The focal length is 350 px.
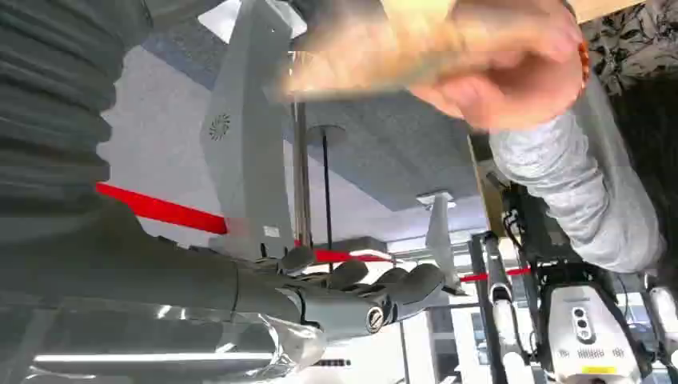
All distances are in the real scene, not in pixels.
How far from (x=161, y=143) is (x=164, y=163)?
0.937 ft

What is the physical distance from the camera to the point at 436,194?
360.7cm

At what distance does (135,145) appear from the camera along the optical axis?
211.8 centimetres

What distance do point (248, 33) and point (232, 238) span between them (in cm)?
68.1

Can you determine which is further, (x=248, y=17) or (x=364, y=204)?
(x=364, y=204)

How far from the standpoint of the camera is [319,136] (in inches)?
88.70

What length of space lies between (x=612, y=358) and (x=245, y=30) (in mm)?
1844

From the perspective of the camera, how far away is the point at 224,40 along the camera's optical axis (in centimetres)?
140.8

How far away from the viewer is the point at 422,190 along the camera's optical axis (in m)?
3.504

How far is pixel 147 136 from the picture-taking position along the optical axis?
204.1 cm

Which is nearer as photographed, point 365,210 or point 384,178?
point 384,178

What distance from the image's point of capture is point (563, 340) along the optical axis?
1.440 meters

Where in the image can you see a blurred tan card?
(360, 67)

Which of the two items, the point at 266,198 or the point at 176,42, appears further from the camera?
the point at 176,42

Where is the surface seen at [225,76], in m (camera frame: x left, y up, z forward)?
(0.378, 0.392, 1.143)

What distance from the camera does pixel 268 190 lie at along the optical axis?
1062mm

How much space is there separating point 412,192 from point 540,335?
6.867ft

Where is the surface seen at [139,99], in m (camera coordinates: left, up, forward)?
(0.998, 0.473, 1.711)
